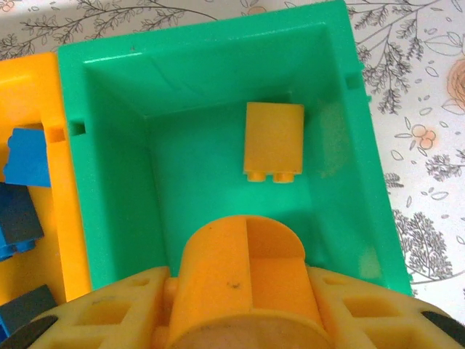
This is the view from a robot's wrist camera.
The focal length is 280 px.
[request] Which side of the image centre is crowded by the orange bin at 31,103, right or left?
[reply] Left.
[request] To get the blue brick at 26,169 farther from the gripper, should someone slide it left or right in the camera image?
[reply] Left.
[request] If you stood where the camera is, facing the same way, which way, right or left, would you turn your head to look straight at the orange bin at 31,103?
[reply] Left.
